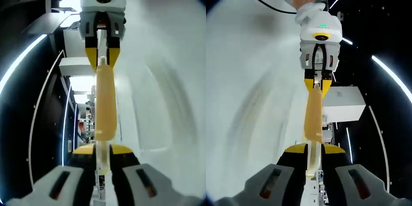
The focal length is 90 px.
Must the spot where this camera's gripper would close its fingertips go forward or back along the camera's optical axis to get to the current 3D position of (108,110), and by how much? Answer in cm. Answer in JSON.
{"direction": "back", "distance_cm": 1.9}

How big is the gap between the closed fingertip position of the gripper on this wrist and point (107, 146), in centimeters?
2.6

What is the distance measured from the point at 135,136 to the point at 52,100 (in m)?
4.338

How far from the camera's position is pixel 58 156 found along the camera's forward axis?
366.7 cm

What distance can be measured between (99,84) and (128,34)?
306mm

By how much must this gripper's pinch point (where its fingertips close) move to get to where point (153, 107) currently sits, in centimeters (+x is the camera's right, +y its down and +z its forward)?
(11.6, -4.0, 5.0)

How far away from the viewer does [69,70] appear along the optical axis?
4492 millimetres

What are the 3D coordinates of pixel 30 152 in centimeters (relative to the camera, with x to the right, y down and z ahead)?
(-218.3, 150.2, 177.1)

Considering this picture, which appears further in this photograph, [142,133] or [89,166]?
[142,133]

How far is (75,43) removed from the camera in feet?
14.014

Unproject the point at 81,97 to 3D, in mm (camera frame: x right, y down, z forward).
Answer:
(-1437, -385, 5889)

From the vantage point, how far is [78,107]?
5984mm

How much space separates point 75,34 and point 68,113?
4.970 meters

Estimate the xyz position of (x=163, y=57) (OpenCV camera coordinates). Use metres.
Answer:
(0.118, -0.087, 0.129)

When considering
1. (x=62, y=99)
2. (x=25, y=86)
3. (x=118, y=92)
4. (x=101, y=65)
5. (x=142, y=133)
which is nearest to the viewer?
(x=101, y=65)

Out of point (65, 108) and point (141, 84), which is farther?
point (65, 108)

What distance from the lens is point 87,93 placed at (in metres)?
5.788

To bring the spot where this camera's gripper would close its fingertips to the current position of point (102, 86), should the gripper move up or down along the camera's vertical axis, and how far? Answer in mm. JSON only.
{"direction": "up", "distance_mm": 72}

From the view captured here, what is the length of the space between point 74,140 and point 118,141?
6.752 metres

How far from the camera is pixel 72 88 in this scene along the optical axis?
19.287 feet

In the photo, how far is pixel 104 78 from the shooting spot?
12.1cm

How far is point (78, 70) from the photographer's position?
456.2 centimetres

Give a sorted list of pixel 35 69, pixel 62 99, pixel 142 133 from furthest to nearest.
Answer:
pixel 62 99
pixel 35 69
pixel 142 133

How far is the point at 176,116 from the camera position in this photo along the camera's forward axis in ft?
0.359

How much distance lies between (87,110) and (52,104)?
2306mm

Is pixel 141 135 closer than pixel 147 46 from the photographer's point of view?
No

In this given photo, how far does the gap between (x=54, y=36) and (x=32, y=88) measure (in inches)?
113.08
